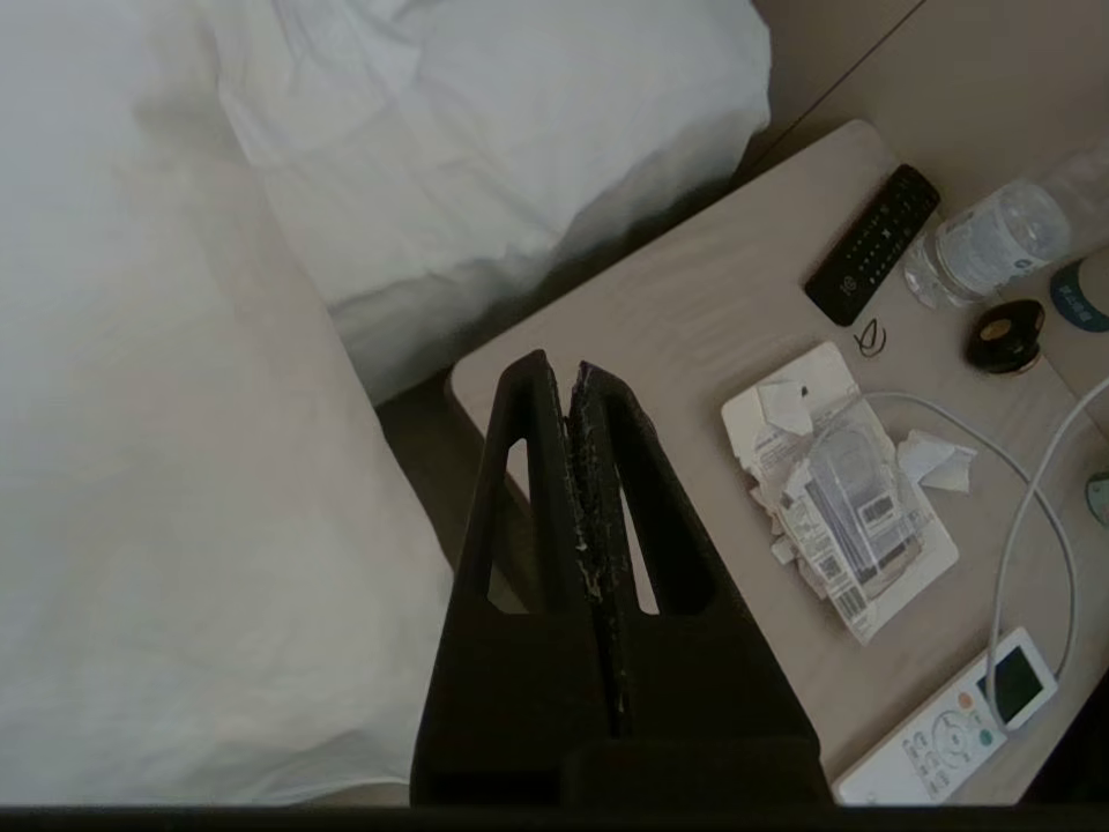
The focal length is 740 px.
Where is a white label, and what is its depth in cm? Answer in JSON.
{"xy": [985, 258], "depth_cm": 55.2}
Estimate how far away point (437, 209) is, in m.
0.440
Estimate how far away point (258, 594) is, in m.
0.298
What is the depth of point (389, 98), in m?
0.420
